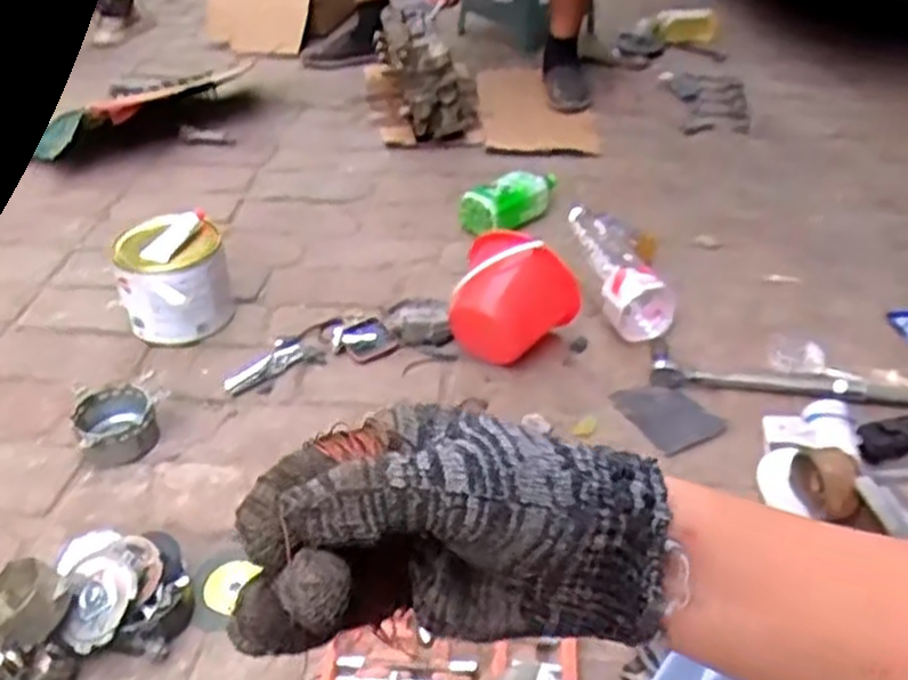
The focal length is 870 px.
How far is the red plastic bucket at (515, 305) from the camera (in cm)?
126.8
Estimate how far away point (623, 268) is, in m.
1.401
